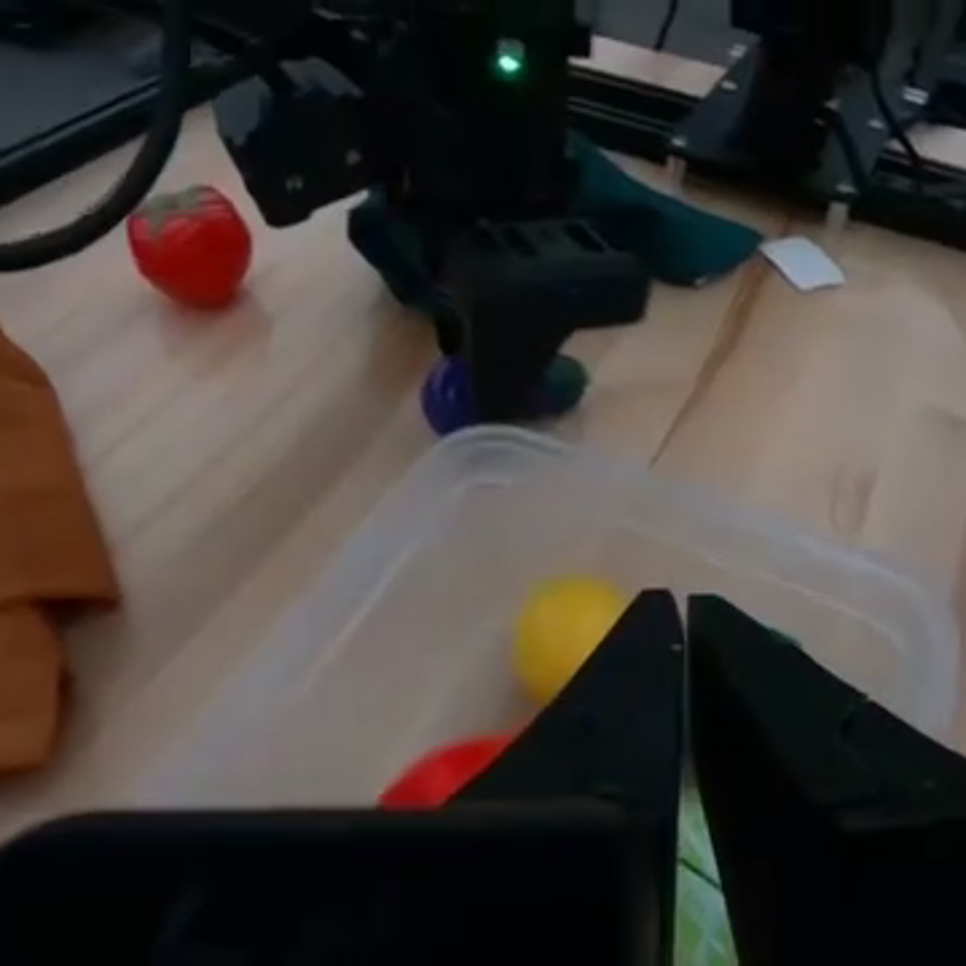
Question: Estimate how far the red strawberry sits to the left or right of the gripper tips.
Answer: Left: 20.1 centimetres.

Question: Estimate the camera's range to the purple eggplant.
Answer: Approximately 36.3 centimetres.

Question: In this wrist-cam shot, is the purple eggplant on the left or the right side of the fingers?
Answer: Left.

